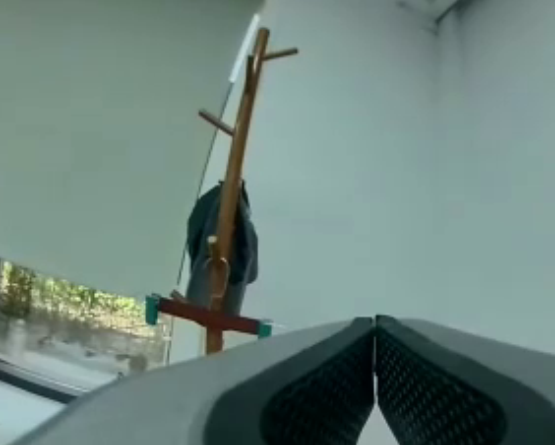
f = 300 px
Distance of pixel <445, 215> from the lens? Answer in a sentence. The depth is 1.188 m.
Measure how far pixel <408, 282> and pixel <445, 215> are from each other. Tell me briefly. Around 0.351 m, point to point.
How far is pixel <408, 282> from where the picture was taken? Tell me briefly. 1.170 m from the camera.
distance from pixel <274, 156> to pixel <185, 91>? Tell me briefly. 0.517 m or so.
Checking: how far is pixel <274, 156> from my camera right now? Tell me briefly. Roughly 1.129 m.
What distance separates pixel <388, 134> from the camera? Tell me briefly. Estimated at 1.233 m.
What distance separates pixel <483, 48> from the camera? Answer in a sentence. The depth is 1.067 m.
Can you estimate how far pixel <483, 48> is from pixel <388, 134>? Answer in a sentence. I get 0.698 m.
